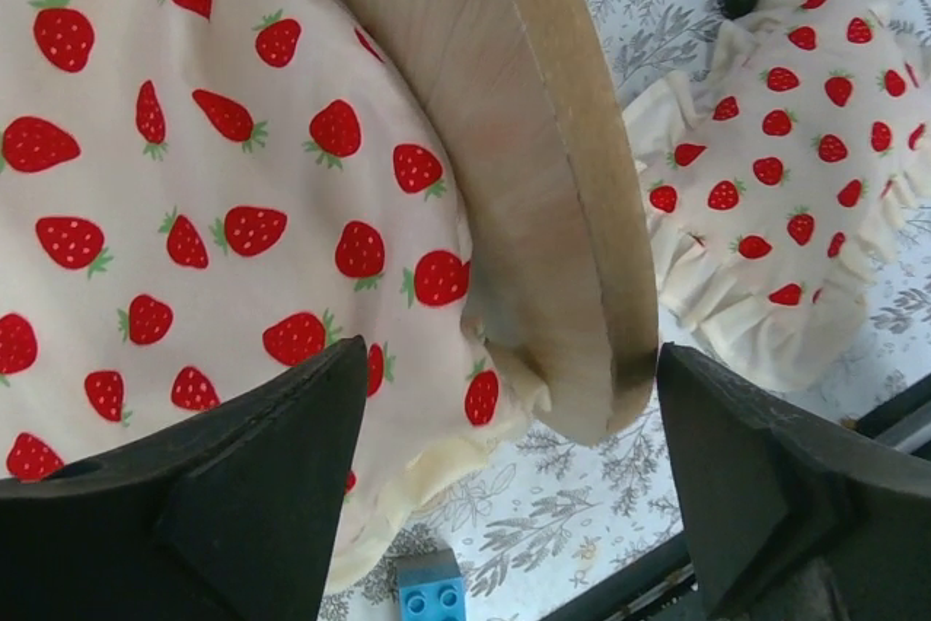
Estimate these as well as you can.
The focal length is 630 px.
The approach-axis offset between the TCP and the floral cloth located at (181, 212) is 4.9 cm.
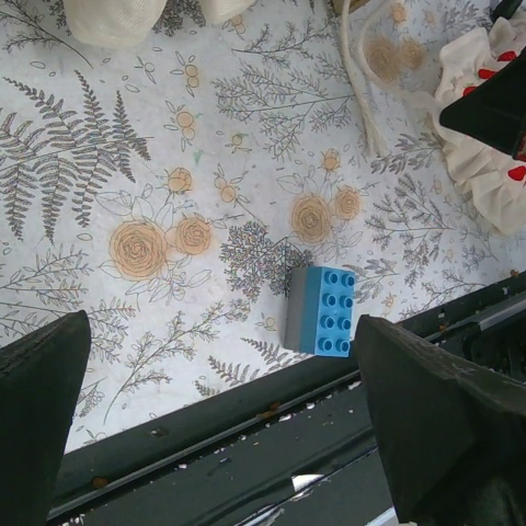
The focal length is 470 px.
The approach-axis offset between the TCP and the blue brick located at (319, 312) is 11.1 cm.
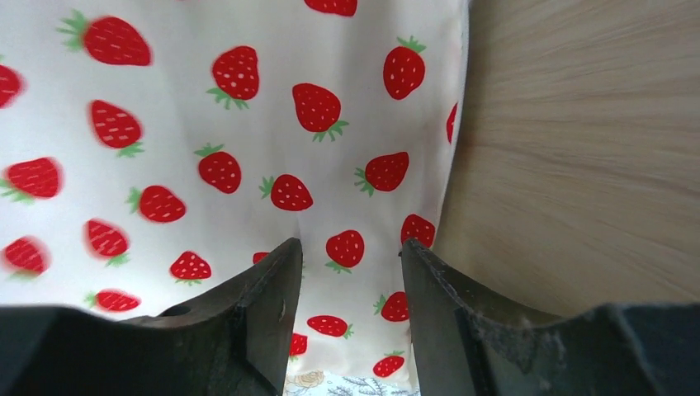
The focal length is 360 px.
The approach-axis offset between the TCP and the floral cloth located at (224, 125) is 2.3 cm.
